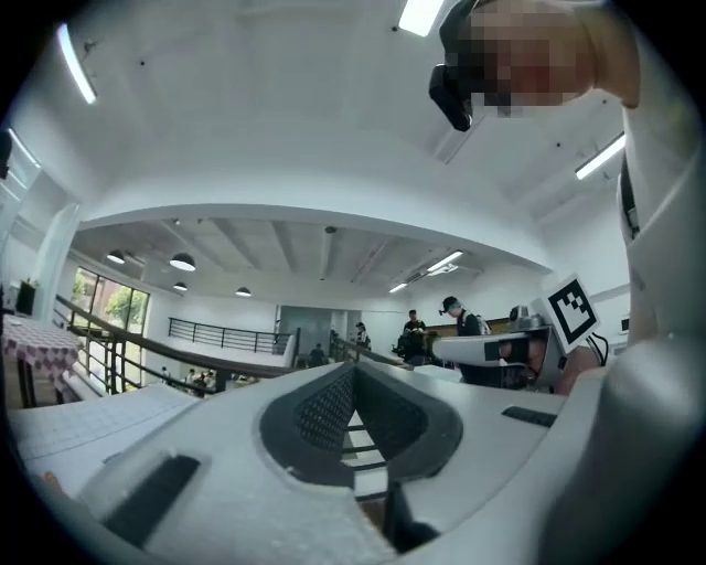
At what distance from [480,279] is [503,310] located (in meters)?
0.986

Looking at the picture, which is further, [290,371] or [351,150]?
[351,150]

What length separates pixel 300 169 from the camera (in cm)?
122.6

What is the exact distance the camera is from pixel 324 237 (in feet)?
12.420

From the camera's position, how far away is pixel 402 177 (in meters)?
1.417

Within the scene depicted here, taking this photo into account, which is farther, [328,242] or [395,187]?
[328,242]

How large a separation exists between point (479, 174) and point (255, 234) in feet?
15.530

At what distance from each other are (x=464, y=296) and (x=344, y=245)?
3.530m

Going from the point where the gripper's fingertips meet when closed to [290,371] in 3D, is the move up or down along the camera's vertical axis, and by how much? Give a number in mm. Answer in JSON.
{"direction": "down", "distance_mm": 535}

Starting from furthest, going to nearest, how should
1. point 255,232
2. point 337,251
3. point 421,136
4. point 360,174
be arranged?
point 337,251 → point 255,232 → point 421,136 → point 360,174

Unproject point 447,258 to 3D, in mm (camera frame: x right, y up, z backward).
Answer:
(2095, 445, -3329)

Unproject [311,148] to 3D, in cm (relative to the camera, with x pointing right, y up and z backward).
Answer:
(-37.9, 124.2, -131.4)

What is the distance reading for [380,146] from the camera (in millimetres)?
1493

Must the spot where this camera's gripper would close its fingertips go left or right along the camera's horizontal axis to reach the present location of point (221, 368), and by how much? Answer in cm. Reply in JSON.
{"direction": "left", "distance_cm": 84.0}

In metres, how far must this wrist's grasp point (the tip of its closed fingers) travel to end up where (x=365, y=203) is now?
1.317

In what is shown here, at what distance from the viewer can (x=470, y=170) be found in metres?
1.757

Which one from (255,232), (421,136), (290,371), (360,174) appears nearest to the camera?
(290,371)

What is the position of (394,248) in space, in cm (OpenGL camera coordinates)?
(107.8, 76.5, -407.7)

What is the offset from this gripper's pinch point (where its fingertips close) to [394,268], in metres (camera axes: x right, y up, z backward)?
(1.361, 0.387, -5.104)

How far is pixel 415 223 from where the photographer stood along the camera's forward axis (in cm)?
129.4

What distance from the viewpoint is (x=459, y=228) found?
1.399 meters

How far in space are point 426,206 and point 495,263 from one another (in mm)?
3339

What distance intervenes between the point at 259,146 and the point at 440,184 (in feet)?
6.184

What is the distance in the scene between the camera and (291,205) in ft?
3.686

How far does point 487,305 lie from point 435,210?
3.377 metres

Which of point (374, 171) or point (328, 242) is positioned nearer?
point (374, 171)

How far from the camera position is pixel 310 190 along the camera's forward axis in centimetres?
118.7
